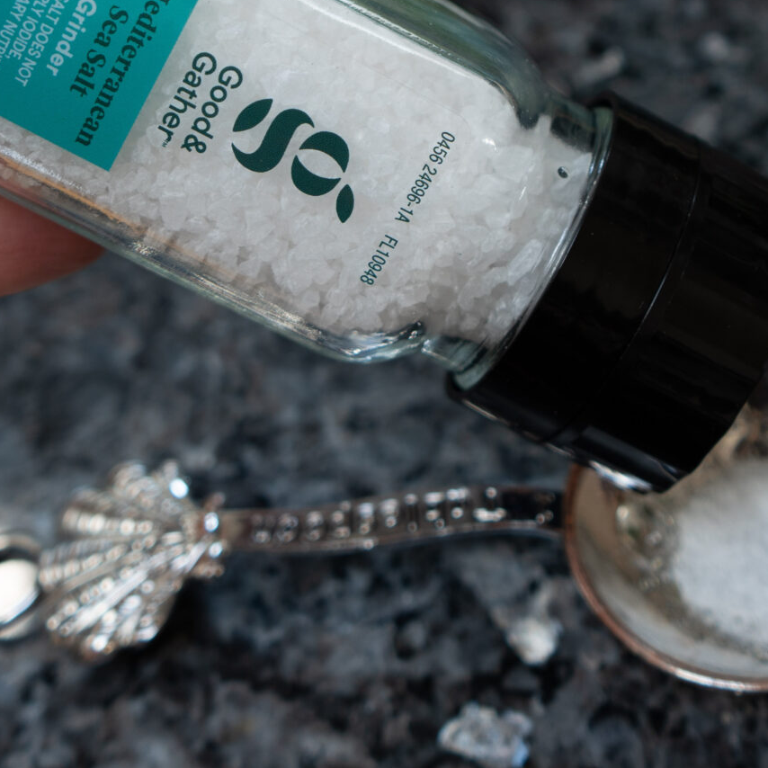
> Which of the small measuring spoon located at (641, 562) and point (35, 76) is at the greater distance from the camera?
small measuring spoon located at (641, 562)
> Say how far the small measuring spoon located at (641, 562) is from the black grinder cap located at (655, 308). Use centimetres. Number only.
4.7
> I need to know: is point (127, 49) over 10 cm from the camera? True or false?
True.
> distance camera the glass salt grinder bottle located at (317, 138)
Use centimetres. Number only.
18.5
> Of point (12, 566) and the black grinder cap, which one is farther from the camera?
point (12, 566)
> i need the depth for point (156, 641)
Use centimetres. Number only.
23.0
